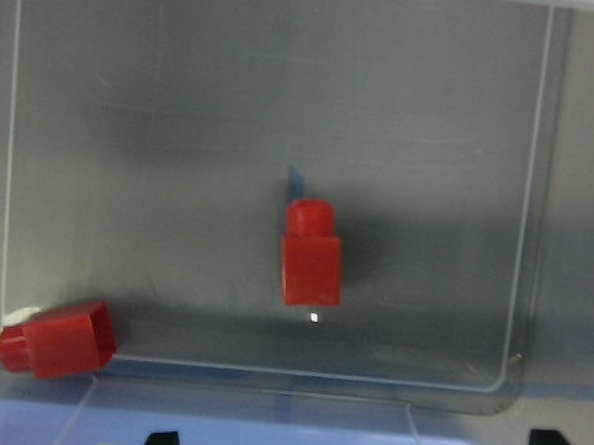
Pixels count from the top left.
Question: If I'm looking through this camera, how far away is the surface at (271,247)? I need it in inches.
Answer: 13.5 inches

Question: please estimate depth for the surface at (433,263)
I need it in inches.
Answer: 13.7 inches

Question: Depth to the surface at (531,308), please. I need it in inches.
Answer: 13.9 inches

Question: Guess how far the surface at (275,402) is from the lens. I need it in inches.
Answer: 13.5 inches

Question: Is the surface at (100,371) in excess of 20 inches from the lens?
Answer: no

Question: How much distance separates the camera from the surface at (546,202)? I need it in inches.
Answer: 13.6 inches

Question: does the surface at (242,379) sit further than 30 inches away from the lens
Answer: no

